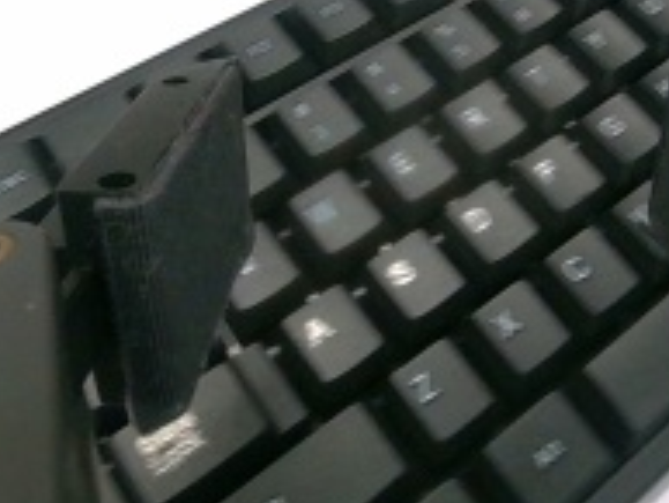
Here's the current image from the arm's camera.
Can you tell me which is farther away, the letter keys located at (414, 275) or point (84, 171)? It would be the letter keys located at (414, 275).
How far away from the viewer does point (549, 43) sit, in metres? Its depth is about 0.167 metres.
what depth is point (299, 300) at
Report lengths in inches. Point (299, 300) sits about 5.6 inches away.
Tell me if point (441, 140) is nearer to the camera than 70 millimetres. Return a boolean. False
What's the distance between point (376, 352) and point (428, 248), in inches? Roughly 0.9 inches in a straight line.
